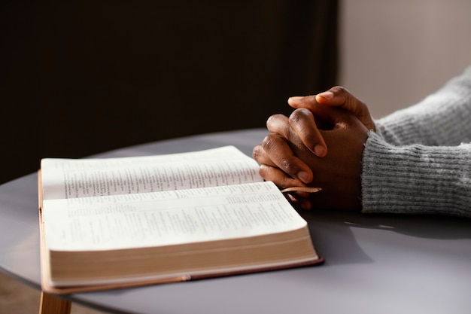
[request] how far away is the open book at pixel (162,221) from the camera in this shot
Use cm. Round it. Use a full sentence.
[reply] The distance from the camera to the open book at pixel (162,221) is 74 centimetres.
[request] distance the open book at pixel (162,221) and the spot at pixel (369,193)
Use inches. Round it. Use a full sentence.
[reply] Going straight from the open book at pixel (162,221) to the spot at pixel (369,193) covers 8 inches.
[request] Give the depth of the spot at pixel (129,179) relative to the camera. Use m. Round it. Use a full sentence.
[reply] Looking through the camera, the spot at pixel (129,179) is about 0.85 metres away.
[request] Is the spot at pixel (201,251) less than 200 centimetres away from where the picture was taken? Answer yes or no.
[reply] Yes
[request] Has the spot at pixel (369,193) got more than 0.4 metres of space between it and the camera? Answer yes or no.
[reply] Yes
